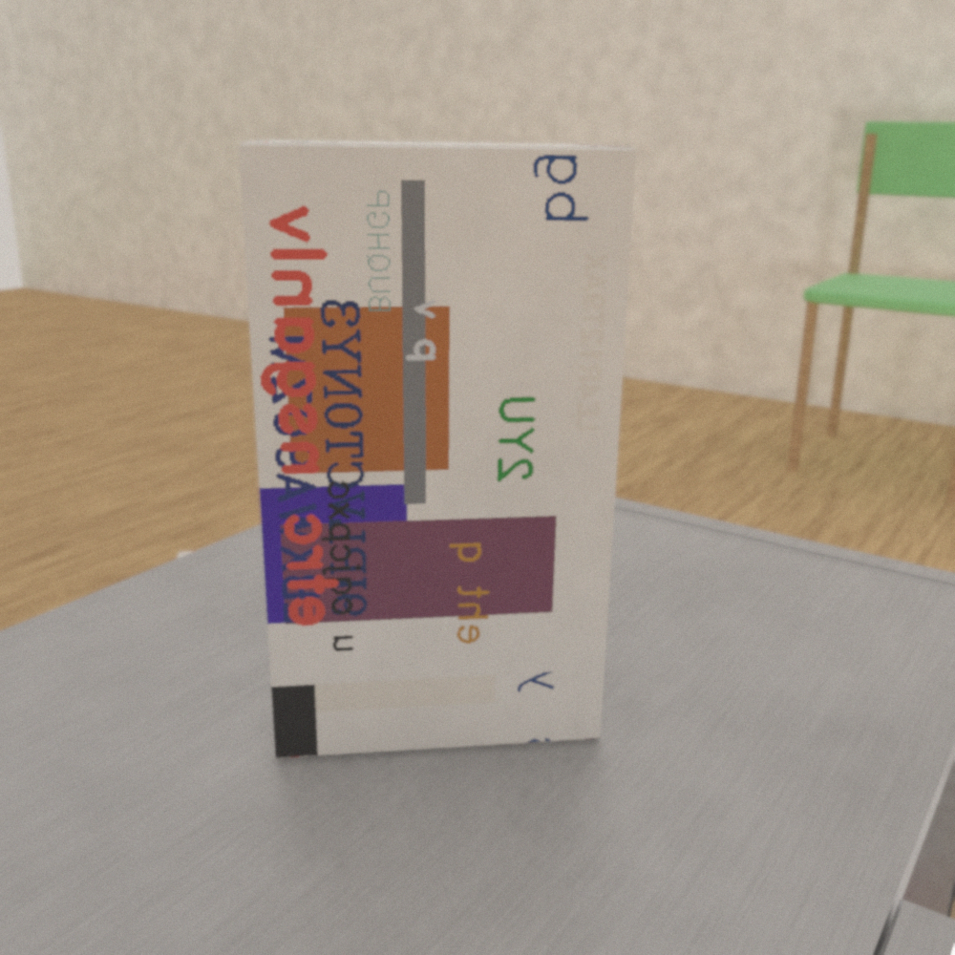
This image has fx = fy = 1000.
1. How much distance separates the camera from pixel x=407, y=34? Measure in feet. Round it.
Approx. 12 ft.
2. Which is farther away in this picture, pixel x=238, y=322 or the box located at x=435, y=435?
Pixel x=238, y=322.
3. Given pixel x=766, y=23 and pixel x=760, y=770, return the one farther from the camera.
Pixel x=766, y=23.
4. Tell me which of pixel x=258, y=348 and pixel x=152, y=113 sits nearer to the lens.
Pixel x=258, y=348.
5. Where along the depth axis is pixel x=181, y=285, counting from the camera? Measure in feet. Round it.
Approx. 15 ft.
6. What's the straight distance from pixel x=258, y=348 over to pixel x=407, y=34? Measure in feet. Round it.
Approx. 12 ft.
